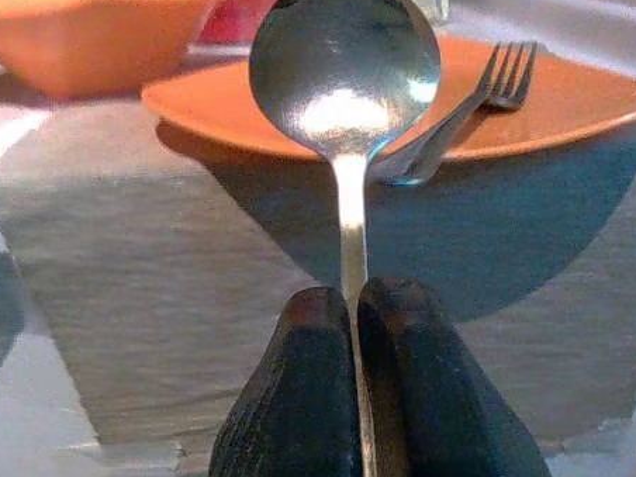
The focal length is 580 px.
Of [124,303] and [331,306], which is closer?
[331,306]

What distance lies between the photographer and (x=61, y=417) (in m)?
0.316

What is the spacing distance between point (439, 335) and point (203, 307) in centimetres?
21.0

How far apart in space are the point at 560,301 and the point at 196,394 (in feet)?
0.645

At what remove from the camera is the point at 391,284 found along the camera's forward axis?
0.091 meters

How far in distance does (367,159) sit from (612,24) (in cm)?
31.2

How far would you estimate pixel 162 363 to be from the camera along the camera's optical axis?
291 millimetres

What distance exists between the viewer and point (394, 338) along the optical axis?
7.4 centimetres

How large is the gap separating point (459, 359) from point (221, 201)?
182 millimetres

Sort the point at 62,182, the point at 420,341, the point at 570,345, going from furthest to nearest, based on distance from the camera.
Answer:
the point at 570,345 → the point at 62,182 → the point at 420,341

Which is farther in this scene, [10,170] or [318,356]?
[10,170]

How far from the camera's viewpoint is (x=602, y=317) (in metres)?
0.304

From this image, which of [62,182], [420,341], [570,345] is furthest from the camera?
[570,345]

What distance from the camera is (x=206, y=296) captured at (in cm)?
26.6

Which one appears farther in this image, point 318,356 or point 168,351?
point 168,351

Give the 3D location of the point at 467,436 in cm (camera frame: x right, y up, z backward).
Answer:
(1.6, -2.1, -5.9)

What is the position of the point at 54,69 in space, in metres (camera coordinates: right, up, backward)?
(-0.150, 0.096, -0.325)

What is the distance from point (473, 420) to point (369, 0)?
0.099 m

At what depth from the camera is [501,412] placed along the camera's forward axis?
0.212 ft

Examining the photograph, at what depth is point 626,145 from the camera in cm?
24.6

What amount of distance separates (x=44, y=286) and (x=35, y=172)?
2.28 inches

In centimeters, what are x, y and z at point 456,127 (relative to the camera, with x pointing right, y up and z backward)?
(5.3, 4.2, -21.9)

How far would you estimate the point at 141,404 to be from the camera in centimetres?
31.0
